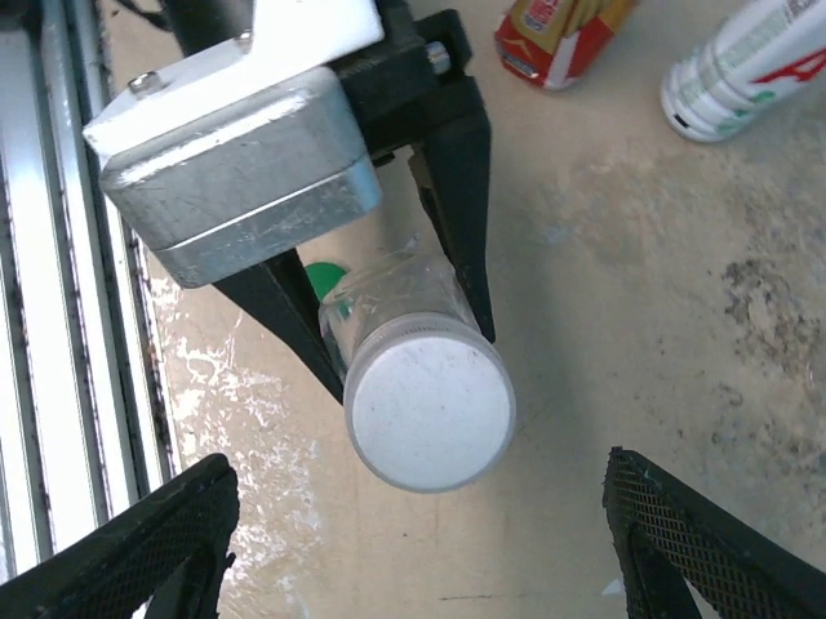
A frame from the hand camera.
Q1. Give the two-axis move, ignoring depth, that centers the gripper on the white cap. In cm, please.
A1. Right 0.2 centimetres, then up 0.6 centimetres.

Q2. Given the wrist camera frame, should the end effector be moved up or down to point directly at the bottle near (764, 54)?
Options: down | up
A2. up

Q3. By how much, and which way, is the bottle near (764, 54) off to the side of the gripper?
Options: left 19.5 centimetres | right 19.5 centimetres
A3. right 19.5 centimetres

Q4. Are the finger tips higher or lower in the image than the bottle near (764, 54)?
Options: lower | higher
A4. lower

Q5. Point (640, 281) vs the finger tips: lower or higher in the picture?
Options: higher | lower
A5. higher

